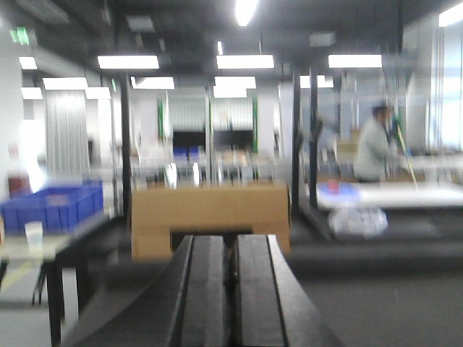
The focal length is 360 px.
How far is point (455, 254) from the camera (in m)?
1.02
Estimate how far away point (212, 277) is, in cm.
8.4
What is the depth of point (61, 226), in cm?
155.2
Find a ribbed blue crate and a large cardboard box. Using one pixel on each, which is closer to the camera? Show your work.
Ribbed blue crate: at (61, 207), depth ≈ 154.6 cm
Large cardboard box: at (256, 209), depth ≈ 102.6 cm
Comparison: 102.6 < 154.6
Closer: large cardboard box
